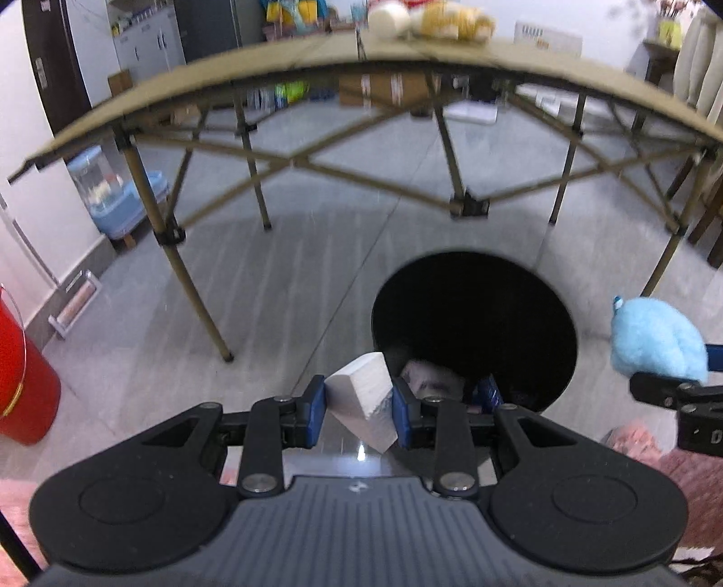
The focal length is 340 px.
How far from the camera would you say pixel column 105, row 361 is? About 64.2 cm from the camera.
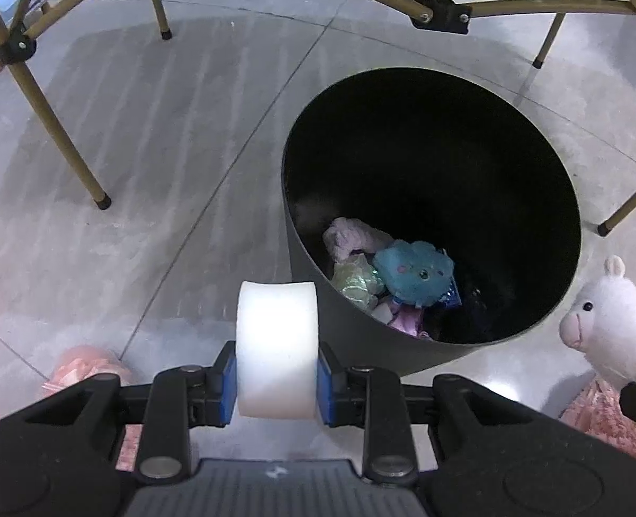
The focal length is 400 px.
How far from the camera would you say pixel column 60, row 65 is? About 68.2 cm from the camera.
